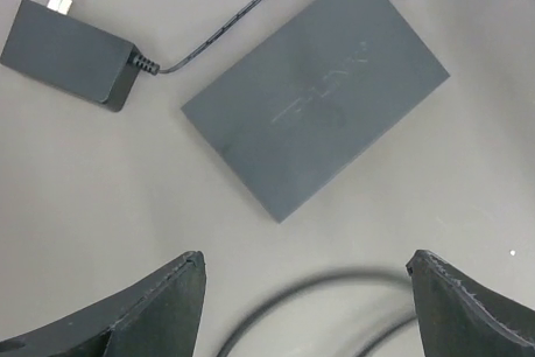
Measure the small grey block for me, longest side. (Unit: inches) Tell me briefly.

6.2 inches, roughly.

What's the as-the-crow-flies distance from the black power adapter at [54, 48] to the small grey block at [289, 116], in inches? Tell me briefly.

Roughly 6.1 inches in a straight line.

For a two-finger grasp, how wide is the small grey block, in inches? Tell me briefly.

Maybe 3.9 inches.

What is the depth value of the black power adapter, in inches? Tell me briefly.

Somewhere near 11.1 inches.

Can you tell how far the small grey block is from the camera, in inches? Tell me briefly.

About 12.1 inches.

